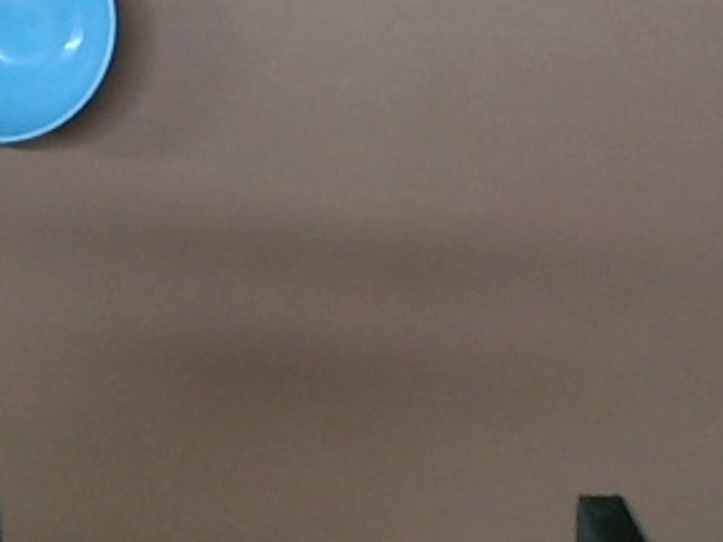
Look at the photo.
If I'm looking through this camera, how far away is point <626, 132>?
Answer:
0.582 meters
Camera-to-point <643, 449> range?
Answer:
0.628 meters
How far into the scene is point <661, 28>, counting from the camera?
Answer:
0.567 meters
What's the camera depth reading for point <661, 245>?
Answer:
0.598 meters
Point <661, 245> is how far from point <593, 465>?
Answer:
0.144 meters
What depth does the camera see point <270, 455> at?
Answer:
0.628 meters
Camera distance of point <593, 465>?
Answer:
0.630 meters
